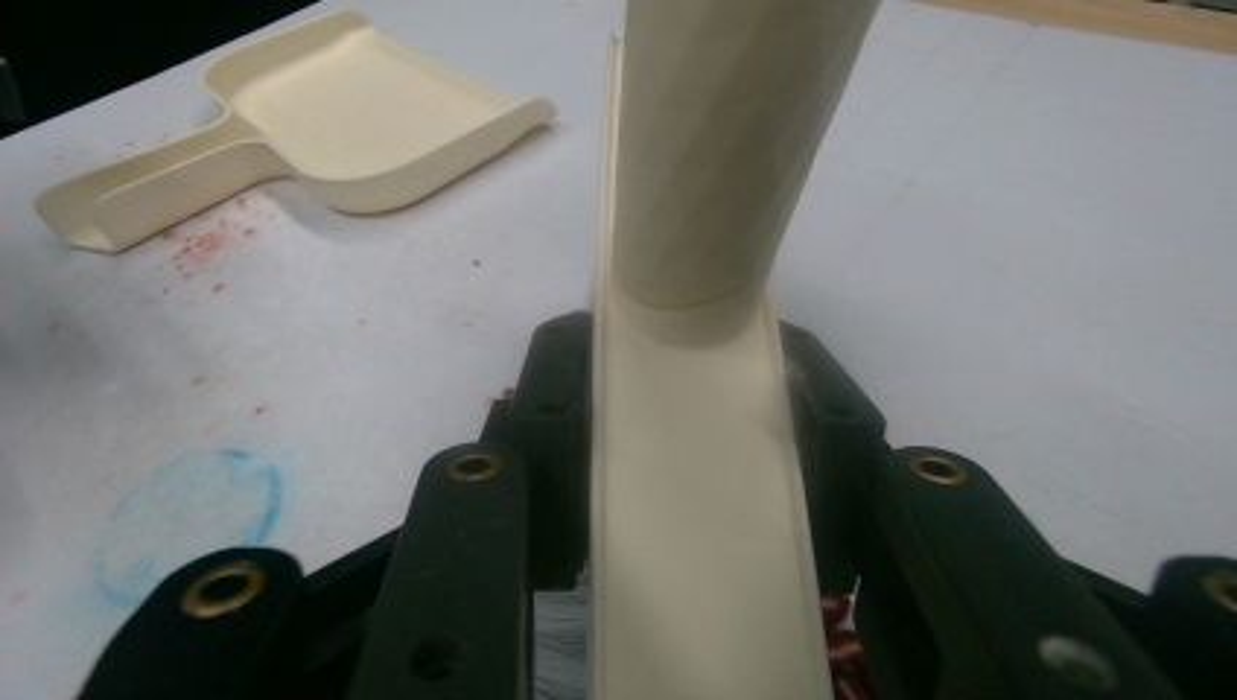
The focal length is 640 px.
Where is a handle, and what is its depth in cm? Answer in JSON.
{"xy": [129, 196], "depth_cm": 24.3}
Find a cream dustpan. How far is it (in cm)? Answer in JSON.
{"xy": [354, 118], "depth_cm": 30.3}
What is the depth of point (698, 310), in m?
0.099
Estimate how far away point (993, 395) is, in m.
0.172
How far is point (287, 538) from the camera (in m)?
0.164
